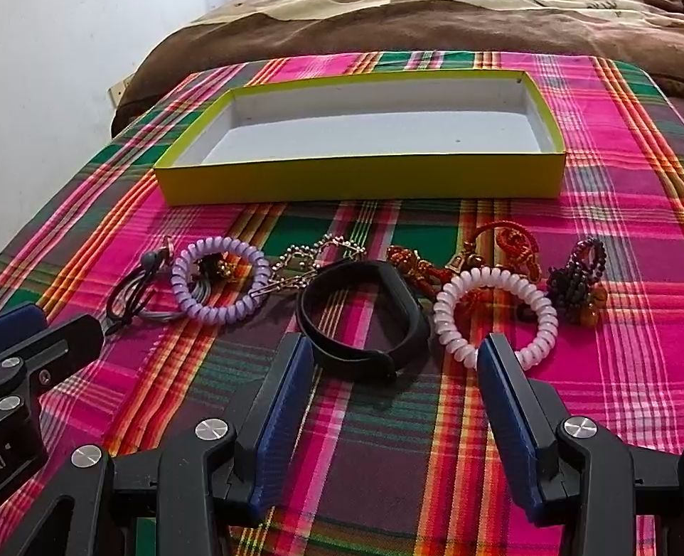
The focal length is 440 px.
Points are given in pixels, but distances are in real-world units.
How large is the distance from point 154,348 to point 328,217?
131 mm

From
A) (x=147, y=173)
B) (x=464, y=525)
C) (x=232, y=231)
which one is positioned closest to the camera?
(x=464, y=525)

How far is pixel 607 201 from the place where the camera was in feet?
0.775

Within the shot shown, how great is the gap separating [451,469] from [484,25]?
2.829 feet

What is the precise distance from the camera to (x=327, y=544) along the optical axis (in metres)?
0.136

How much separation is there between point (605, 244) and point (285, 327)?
0.179 metres

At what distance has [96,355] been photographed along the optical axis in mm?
148

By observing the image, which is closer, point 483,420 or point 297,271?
point 483,420

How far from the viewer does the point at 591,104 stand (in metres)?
0.332

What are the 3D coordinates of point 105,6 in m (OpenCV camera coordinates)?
(-1.000, -1.045, 1.326)

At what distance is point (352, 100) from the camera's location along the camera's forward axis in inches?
14.57

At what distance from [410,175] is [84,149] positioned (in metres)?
1.630

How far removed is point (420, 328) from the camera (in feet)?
0.590

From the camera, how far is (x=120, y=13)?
1.413 m

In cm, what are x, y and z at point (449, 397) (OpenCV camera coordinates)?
(4.3, 5.0, 17.2)

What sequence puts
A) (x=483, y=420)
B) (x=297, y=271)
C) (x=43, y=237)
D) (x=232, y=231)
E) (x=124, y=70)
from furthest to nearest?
(x=124, y=70)
(x=43, y=237)
(x=232, y=231)
(x=297, y=271)
(x=483, y=420)

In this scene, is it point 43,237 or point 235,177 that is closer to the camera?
point 235,177

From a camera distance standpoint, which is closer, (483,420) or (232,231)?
(483,420)

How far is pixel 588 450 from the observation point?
0.223 feet

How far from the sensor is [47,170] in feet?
4.216

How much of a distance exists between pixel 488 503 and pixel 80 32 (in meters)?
1.842

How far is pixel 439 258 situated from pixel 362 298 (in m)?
0.048

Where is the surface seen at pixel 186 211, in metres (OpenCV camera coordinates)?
(-0.114, -0.046, 0.303)
